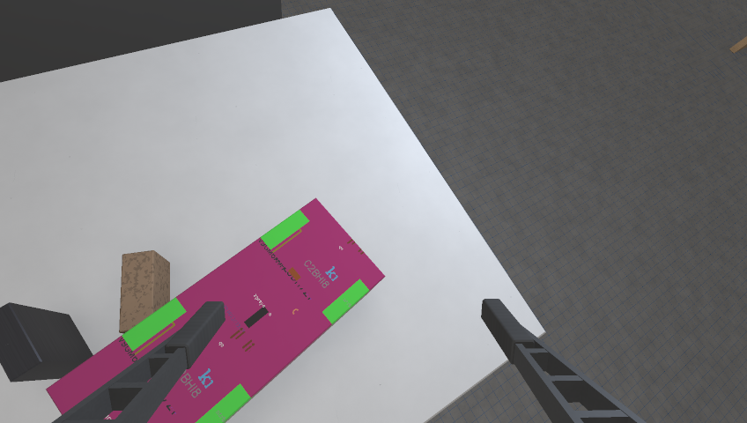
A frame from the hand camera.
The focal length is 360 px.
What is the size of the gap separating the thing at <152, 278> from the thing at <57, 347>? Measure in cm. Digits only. 4
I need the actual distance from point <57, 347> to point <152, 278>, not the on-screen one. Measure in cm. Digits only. 8
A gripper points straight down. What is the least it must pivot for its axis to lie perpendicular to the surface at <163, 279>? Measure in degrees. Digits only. 90
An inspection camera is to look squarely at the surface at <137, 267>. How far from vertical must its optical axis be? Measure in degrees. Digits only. 0
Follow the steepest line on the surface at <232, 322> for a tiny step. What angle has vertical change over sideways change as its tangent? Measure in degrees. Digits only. 0
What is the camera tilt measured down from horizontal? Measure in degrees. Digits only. 65
